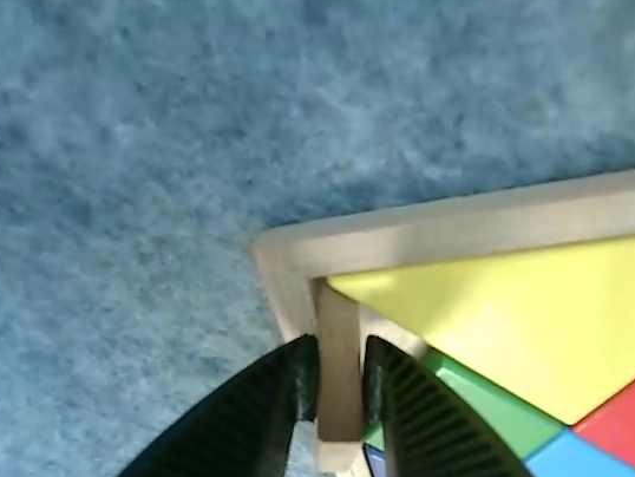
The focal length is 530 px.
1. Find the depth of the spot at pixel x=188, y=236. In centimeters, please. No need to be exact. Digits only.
13
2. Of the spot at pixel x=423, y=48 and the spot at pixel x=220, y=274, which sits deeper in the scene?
spot at pixel x=220, y=274
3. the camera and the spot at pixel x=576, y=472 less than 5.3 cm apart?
Nope
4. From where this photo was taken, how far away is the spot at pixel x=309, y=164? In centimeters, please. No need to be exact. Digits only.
11
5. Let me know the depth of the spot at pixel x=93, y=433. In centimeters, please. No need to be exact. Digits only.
17
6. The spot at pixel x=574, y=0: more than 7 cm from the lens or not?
Yep
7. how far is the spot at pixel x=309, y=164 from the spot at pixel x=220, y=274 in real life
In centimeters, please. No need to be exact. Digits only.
4
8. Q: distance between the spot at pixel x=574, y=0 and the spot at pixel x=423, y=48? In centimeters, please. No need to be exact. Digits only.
3
